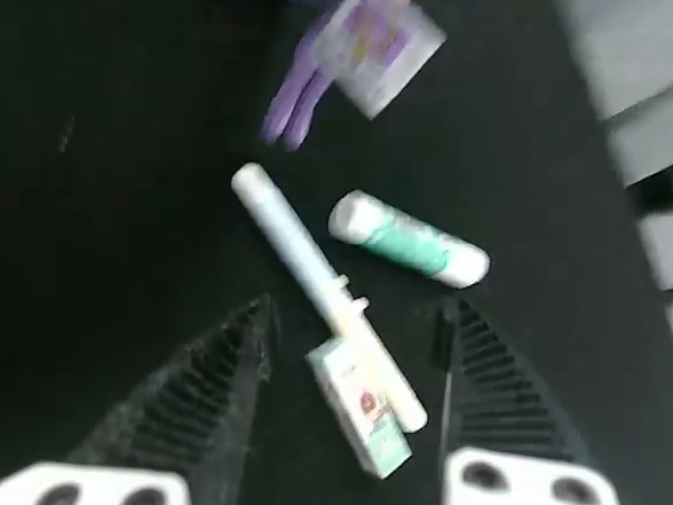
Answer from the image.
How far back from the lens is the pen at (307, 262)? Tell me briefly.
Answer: Looking through the camera, the pen at (307, 262) is about 0.222 m away.
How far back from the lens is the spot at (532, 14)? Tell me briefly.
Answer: Looking through the camera, the spot at (532, 14) is about 0.358 m away.
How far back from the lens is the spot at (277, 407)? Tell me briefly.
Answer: Looking through the camera, the spot at (277, 407) is about 0.217 m away.
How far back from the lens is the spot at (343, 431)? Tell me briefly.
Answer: Looking through the camera, the spot at (343, 431) is about 0.232 m away.
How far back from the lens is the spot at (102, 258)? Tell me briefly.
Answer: Looking through the camera, the spot at (102, 258) is about 0.189 m away.
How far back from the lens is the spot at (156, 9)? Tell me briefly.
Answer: Looking through the camera, the spot at (156, 9) is about 0.214 m away.
